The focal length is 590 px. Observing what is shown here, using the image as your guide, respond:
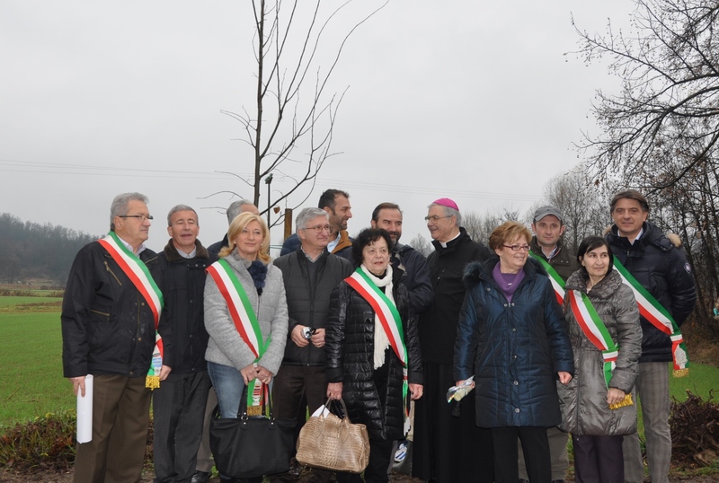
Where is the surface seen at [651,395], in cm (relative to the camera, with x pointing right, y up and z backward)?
(218, -115, -441)

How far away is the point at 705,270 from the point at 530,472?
866 inches

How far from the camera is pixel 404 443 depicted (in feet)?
15.8

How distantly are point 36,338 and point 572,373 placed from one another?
80.6 ft

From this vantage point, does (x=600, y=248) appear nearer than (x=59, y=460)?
Yes

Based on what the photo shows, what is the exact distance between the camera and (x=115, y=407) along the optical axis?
4047mm

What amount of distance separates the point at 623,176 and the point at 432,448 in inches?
373

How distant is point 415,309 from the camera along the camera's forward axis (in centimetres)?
452

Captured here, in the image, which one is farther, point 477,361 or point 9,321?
point 9,321

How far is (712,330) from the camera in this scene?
21234 millimetres

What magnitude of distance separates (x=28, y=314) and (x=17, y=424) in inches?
1397

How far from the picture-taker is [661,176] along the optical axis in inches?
498

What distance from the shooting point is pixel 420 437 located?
4.89m

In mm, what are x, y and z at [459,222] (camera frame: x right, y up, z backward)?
(840, 162, -4949)

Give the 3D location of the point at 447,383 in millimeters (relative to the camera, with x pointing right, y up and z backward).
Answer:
(699, -1136, -4711)

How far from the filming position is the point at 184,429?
4.48 meters

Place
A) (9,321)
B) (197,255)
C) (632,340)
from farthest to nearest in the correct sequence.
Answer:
(9,321) > (197,255) > (632,340)

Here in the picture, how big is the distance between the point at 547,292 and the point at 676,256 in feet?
4.13

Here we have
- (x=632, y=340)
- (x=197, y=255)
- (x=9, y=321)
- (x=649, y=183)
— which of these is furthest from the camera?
(x=9, y=321)

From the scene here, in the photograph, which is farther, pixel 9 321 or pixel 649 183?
pixel 9 321

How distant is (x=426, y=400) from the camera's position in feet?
16.0

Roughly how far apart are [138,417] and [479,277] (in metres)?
2.61

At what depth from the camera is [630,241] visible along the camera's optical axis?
4594 mm
